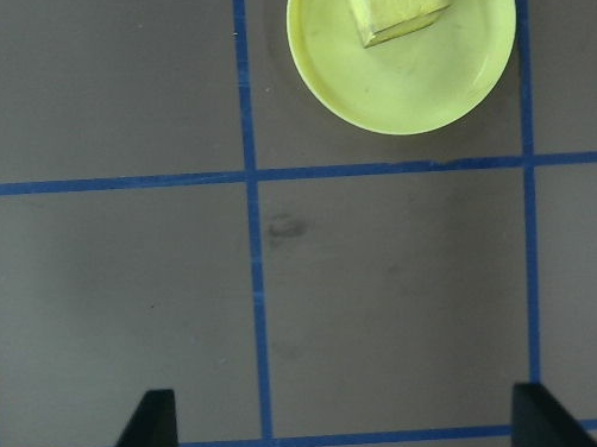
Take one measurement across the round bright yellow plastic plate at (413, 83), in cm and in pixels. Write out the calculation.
True size ≈ 18.3 cm
Opposite edges: (287, 21), (514, 21)
Size in the image = 514 − 287 = 227 px
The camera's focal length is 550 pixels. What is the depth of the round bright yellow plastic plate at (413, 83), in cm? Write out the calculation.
Depth = focal length × true size / size in the image = 550 × 18.3 / 227 = 44.3 cm
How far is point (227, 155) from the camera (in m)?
0.466
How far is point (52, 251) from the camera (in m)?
0.472
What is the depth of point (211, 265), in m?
0.474
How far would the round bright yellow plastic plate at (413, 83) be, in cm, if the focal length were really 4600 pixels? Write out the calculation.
Depth = focal length × true size / size in the image = 4600 × 18.3 / 227 = 370.8 cm
